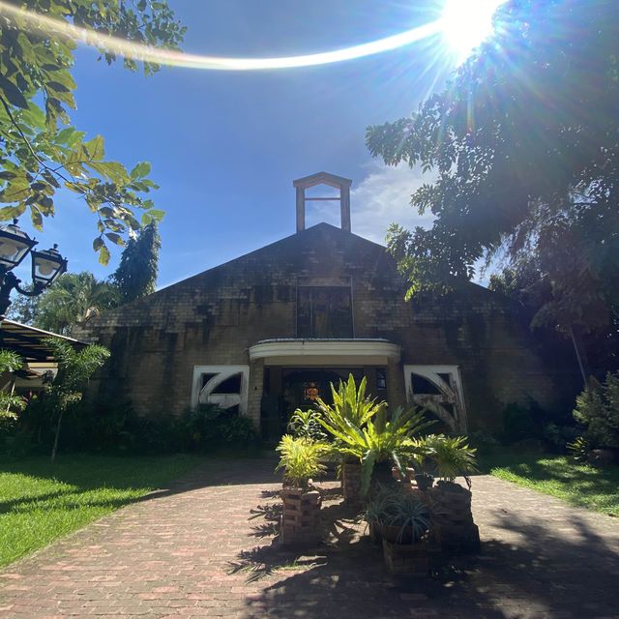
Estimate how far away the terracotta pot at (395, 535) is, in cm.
345.5
